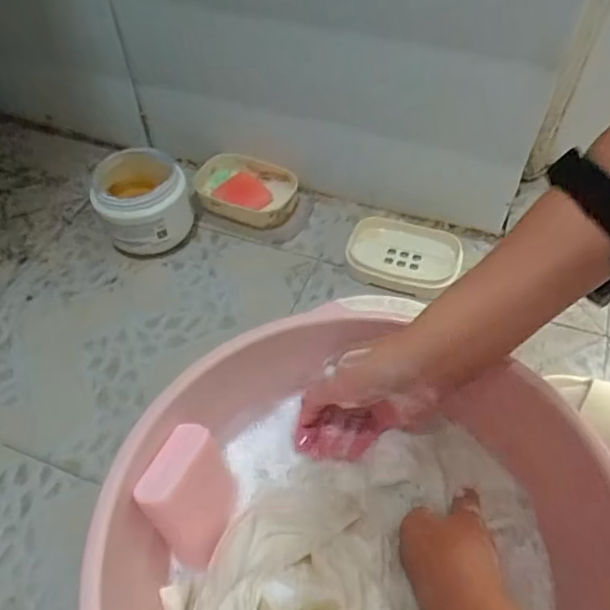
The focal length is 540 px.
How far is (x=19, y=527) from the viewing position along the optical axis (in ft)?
1.445

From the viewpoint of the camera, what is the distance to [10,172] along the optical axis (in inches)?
28.16

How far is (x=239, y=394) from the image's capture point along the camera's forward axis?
1.295ft

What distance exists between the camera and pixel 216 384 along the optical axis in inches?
14.91

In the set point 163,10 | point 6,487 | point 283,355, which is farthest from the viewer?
point 163,10

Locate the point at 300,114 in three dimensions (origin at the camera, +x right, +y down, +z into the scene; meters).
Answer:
(-0.005, -0.210, 0.598)

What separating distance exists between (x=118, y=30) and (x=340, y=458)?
0.521 metres

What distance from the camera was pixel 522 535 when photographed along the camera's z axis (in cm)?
38.1

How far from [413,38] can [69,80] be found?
1.459 feet

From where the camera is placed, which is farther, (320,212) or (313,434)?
(320,212)

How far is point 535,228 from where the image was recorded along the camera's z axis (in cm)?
31.4

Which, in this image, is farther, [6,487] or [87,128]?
[87,128]

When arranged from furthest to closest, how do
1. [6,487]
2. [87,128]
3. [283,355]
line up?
[87,128] → [6,487] → [283,355]

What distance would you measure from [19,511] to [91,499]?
0.199ft

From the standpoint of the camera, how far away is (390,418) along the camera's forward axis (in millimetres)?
411

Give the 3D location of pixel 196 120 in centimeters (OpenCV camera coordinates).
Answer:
(-13.4, -22.7, 67.1)

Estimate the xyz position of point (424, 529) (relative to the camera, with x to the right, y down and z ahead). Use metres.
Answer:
(0.080, 0.149, 0.361)

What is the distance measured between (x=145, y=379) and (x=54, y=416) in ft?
0.283

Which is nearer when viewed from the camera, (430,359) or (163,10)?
(430,359)

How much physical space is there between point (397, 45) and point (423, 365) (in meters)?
0.327

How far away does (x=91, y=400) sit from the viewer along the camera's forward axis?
0.508 m

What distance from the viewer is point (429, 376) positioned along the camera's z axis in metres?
0.335

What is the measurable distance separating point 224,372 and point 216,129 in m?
0.397
